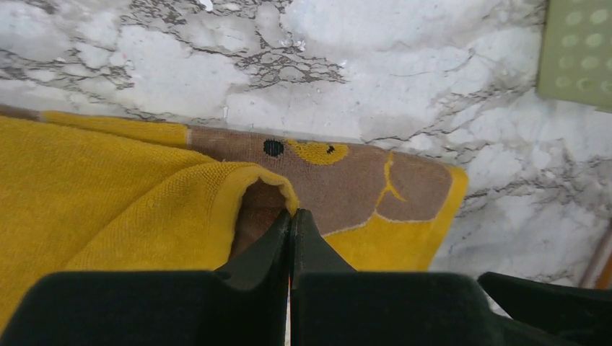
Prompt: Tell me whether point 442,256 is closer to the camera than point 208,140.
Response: Nope.

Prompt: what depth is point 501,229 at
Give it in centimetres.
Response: 31.9

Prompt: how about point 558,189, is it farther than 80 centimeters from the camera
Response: Nope.

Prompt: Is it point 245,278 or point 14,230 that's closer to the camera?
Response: point 245,278

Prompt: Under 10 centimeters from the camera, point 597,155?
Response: Nope.

